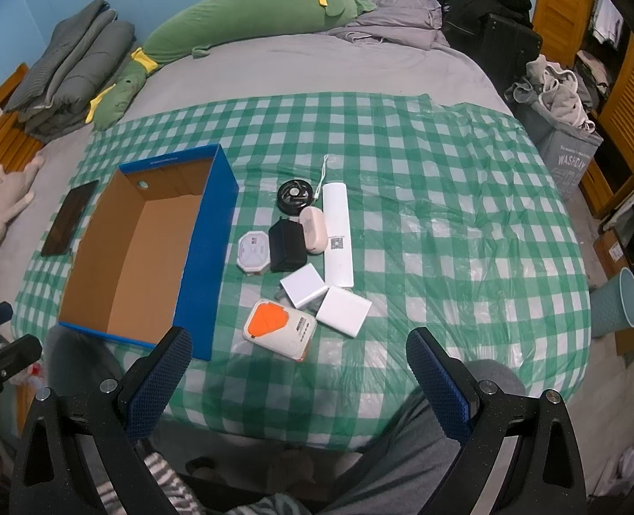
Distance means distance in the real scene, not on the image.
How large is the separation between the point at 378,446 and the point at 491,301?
0.854 ft

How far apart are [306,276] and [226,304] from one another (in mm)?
126

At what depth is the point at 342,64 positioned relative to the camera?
638 mm

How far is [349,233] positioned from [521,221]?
1.093 feet

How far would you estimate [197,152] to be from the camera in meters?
0.378

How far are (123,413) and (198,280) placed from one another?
0.265m

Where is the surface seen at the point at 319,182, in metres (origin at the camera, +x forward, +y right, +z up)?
(0.450, 0.005, 0.129)

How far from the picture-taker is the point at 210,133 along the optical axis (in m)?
0.541

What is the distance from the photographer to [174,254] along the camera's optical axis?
0.413 meters

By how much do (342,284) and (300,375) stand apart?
136mm

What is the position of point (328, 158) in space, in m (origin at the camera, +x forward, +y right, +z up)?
(0.474, 0.023, 0.183)

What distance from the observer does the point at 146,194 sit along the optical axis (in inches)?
17.91

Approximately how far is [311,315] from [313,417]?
0.456 ft

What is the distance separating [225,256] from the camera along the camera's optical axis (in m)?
0.399

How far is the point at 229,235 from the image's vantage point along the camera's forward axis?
1.374 feet

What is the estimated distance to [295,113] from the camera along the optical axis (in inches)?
21.38

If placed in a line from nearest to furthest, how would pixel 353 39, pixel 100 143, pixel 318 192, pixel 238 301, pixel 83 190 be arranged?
1. pixel 238 301
2. pixel 318 192
3. pixel 83 190
4. pixel 100 143
5. pixel 353 39

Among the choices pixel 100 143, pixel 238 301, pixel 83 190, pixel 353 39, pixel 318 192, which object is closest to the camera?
pixel 238 301

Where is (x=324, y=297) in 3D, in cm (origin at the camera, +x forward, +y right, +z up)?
(36.9, 1.0, -5.5)

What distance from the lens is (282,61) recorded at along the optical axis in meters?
0.669

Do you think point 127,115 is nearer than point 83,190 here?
No

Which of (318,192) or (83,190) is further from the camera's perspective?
(83,190)

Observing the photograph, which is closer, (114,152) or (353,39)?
(114,152)
